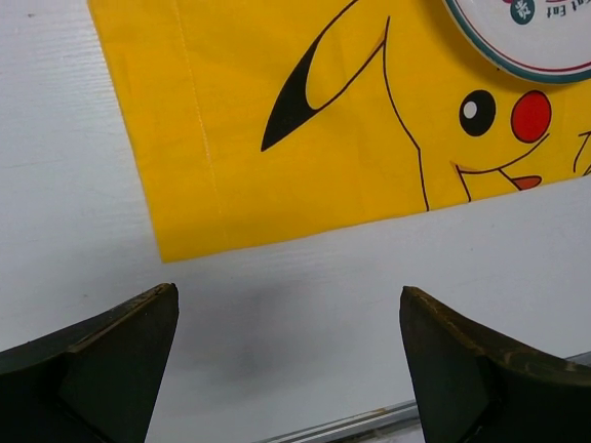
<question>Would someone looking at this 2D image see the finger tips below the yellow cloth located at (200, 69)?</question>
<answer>Yes.</answer>
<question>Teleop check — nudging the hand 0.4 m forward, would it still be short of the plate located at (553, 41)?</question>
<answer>No</answer>
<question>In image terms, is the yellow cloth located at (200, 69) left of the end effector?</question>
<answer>Yes</answer>
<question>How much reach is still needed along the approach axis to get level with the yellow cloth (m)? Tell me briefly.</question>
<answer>0.142 m more.</answer>
